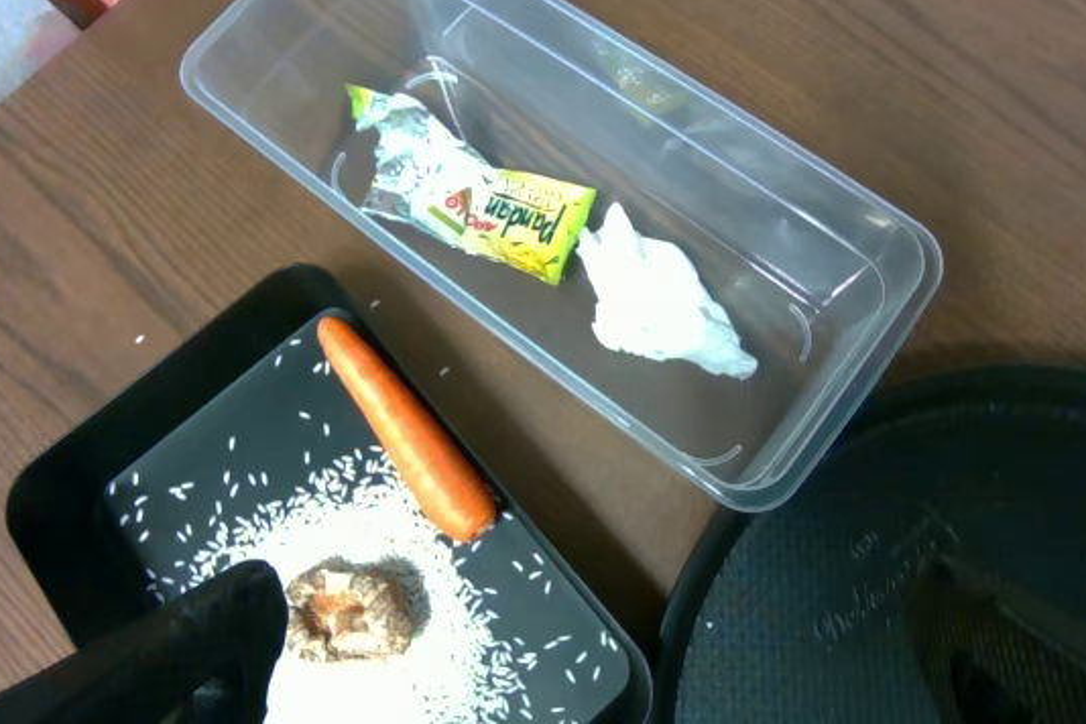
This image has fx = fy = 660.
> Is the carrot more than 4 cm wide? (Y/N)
N
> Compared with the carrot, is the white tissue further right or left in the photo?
Right
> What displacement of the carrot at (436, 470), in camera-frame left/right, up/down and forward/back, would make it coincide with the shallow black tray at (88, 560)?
Left 18 cm, down 5 cm, forward 1 cm
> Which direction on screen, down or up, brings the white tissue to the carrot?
Down
